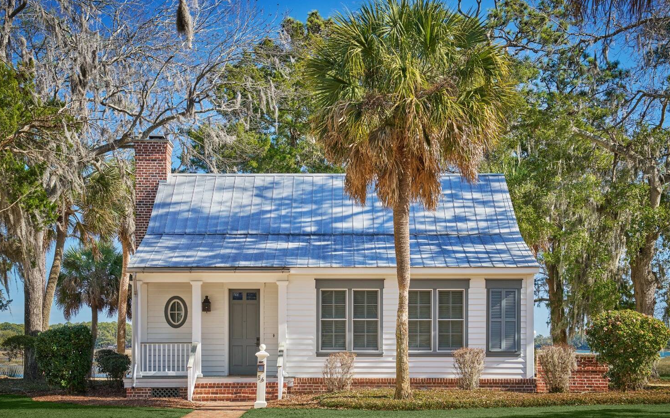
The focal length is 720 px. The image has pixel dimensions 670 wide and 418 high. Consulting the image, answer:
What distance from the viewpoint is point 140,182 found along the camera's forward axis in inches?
729

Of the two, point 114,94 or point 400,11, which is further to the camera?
point 114,94

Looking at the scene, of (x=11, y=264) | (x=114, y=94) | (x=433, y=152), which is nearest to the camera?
(x=433, y=152)

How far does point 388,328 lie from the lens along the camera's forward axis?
16171 millimetres

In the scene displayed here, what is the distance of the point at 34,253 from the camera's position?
15.6 metres

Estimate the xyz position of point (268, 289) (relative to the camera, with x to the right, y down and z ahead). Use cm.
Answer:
(-155, 188, 1687)

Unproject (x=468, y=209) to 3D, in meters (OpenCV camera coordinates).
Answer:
(3.39, 0.00, 18.43)

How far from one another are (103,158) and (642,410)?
1450 centimetres

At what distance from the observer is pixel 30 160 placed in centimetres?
1371

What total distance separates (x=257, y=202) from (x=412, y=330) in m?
5.41

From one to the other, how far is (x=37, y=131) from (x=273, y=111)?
10.5 meters

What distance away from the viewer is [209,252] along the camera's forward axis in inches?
657

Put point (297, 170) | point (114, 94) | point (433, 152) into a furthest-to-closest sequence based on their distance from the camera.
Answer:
point (297, 170)
point (114, 94)
point (433, 152)

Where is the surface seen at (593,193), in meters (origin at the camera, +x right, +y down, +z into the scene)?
(7.47, -0.44, 21.00)

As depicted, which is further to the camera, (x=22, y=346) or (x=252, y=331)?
(x=22, y=346)

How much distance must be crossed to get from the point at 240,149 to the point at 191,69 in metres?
4.17

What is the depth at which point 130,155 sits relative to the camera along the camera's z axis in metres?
21.2

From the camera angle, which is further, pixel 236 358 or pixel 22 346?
pixel 22 346

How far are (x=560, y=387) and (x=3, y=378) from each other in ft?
54.7

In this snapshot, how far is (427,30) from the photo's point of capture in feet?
43.3

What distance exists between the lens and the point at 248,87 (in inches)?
857

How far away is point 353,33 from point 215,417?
7360 mm

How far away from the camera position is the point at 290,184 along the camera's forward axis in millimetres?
19467
